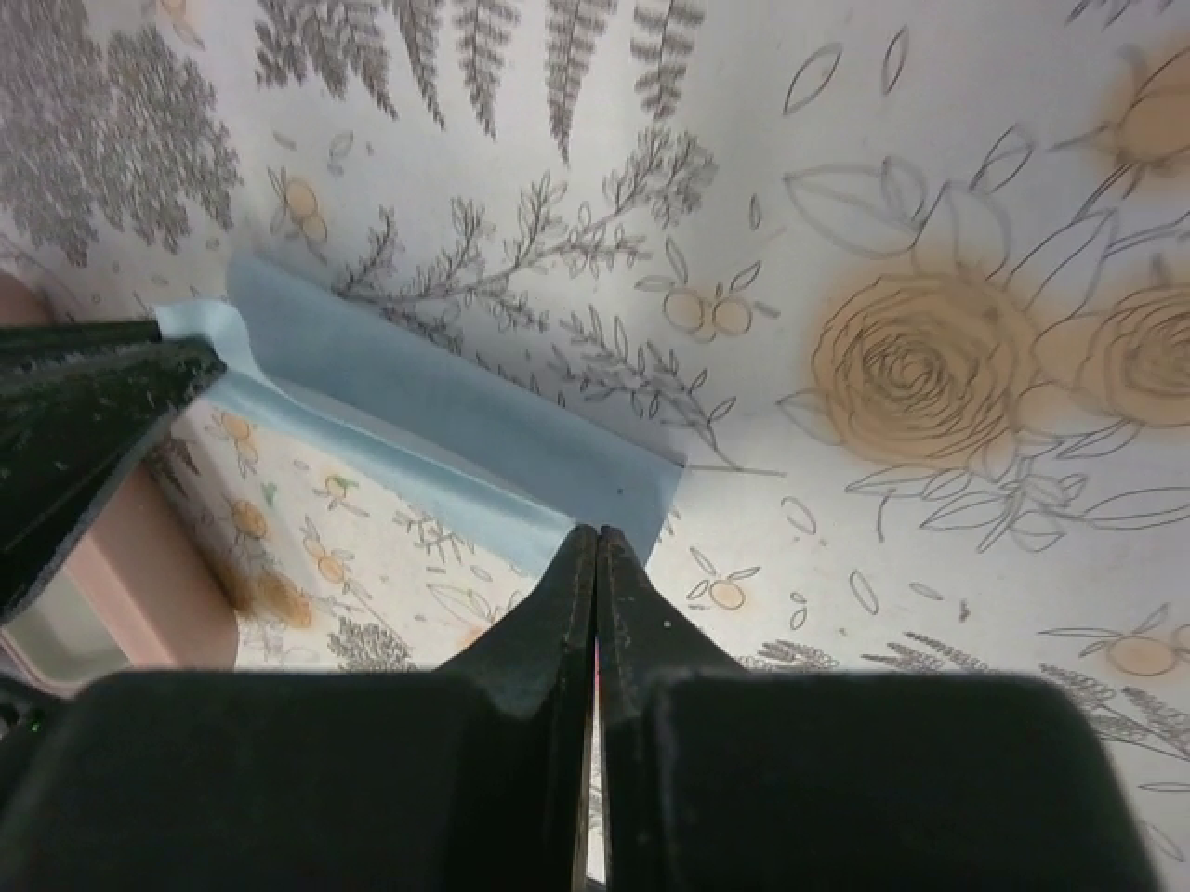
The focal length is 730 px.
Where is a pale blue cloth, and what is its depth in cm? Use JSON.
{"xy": [510, 469], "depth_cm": 18.7}
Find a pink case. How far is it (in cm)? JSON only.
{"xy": [155, 595], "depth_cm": 25.1}
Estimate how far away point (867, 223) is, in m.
0.132
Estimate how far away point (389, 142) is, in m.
0.166
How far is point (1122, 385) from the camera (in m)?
0.127
